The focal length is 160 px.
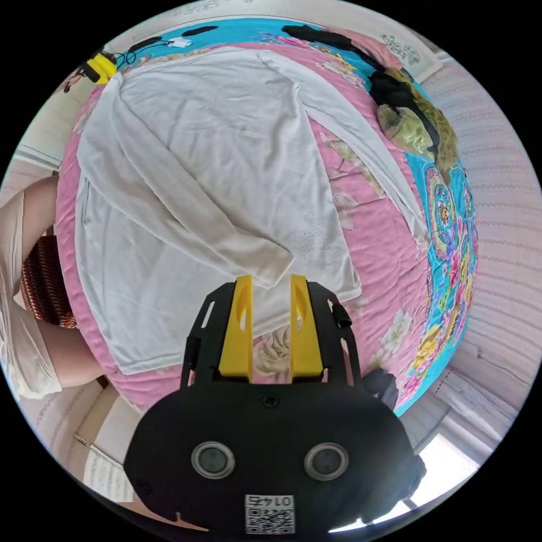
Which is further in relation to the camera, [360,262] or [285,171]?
[360,262]

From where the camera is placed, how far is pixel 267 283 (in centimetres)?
22.1

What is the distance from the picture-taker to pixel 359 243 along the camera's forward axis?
23.6cm

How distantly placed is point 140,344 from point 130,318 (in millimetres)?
48

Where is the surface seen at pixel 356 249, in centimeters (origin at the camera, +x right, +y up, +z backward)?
(14.4, 4.6, -23.8)

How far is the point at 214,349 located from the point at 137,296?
0.197 m

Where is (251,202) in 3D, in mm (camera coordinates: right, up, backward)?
(-23, 96, -192)

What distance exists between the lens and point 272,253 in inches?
8.52

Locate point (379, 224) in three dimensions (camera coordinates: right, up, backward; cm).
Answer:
(19.7, 9.3, -23.5)

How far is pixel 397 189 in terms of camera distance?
0.235 metres

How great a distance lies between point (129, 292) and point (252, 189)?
0.225 metres

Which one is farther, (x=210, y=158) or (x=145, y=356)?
(x=145, y=356)

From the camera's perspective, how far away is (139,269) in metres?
0.174

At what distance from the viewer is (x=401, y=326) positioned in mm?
297

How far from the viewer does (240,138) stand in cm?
16.6

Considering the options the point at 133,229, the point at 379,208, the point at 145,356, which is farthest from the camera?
the point at 379,208

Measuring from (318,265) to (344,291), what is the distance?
6.7 cm

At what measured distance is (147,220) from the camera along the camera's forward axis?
16.4 centimetres

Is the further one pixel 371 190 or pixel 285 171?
pixel 371 190

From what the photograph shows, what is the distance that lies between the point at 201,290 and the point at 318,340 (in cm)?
17.5

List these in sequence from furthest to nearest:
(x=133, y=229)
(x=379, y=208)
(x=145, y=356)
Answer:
(x=379, y=208) > (x=145, y=356) > (x=133, y=229)

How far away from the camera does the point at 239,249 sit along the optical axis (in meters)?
0.204

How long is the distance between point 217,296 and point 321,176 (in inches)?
8.90
